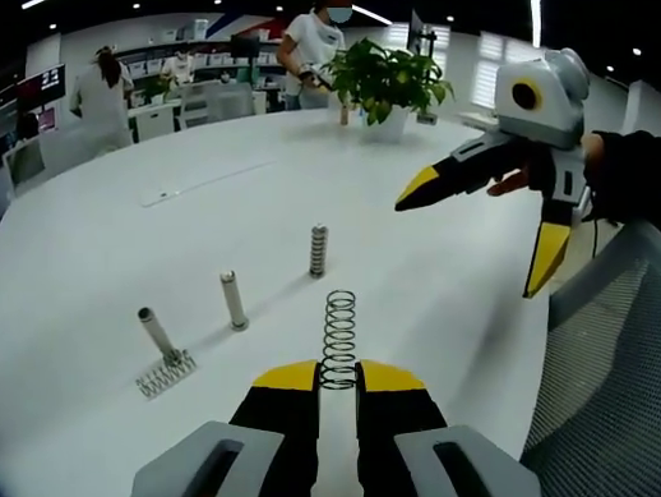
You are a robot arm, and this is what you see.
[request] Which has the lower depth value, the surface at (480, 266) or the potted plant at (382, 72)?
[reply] surface at (480, 266)
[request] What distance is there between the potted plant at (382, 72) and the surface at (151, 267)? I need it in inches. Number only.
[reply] 28
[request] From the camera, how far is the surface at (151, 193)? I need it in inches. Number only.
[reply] 17
